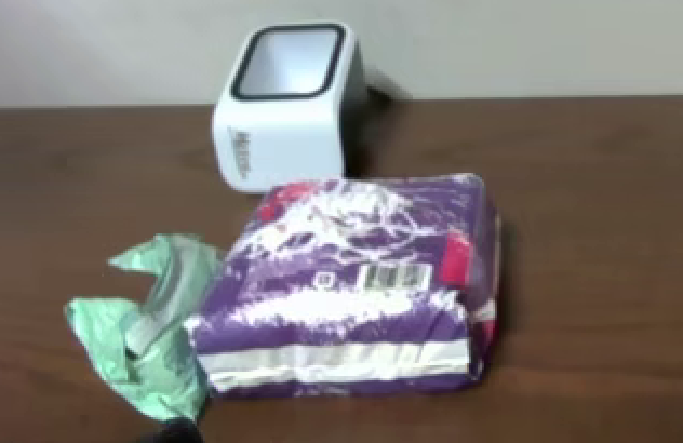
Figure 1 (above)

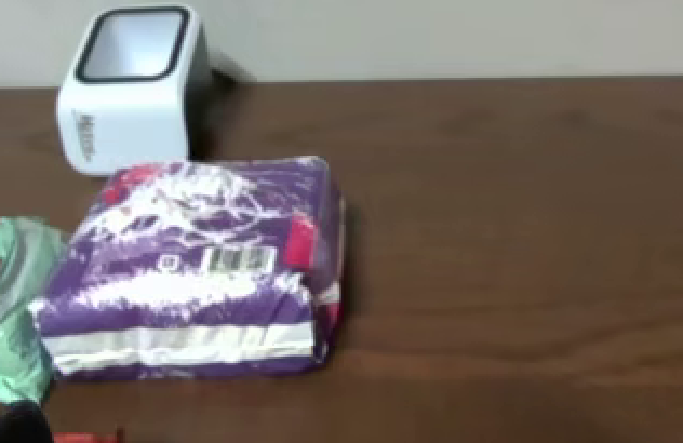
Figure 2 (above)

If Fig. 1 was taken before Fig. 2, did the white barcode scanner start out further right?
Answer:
yes
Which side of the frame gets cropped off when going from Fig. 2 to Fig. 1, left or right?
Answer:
right
